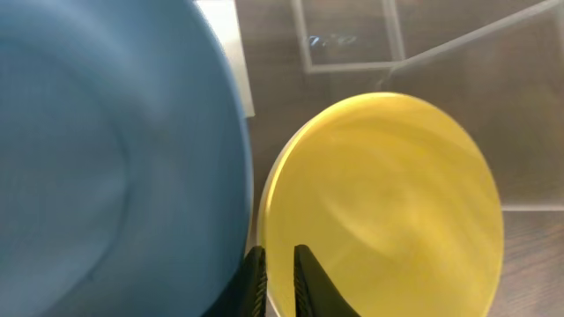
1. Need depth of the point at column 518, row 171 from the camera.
0.231 m
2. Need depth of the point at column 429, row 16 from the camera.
0.218 m
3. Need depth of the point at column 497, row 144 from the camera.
0.226 m
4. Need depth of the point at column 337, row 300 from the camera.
0.060 m
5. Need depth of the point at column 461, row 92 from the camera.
0.220 m
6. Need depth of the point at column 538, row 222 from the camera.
0.231 m
